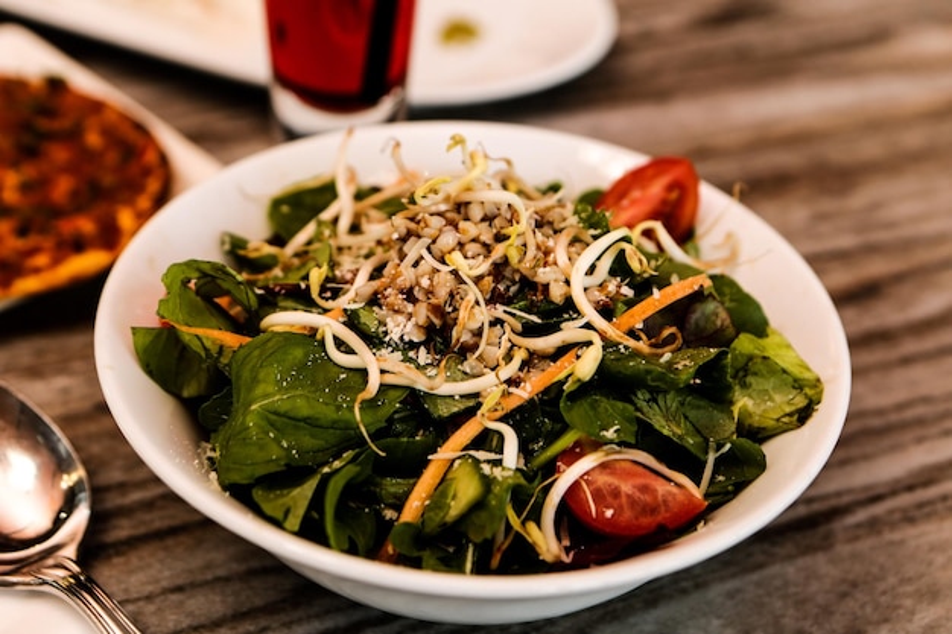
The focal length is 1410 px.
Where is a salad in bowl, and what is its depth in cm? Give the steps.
Position in the image: (481, 359)
Endpoints: (98, 329), (840, 389)
Size in pixels = √((840 − 98)² + (389 − 329)²) = 744 px
Physical size ≈ 20.5 cm
Distance = focal length × physical size / size in pixels = 1410 × 20.5 / 744 = 38.9 cm
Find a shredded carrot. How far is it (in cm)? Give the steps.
Position in the image: (523, 396)
Endpoints: (377, 557), (703, 274)
Size in pixels = √((703 − 377)² + (557 − 274)²) = 432 px
Physical size ≈ 11.4 cm
Distance = focal length × physical size / size in pixels = 1410 × 11.4 / 432 = 37.2 cm
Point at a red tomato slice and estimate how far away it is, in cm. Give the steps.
Position in the image: (625, 497)
Endpoints: (557, 469), (697, 516)
Size in pixels = √((697 − 557)² + (516 − 469)²) = 148 px
Physical size ≈ 3.8 cm
Distance = focal length × physical size / size in pixels = 1410 × 3.8 / 148 = 36.2 cm
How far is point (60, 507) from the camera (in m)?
0.407
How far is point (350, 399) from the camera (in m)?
0.373
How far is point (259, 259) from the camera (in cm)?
44.4
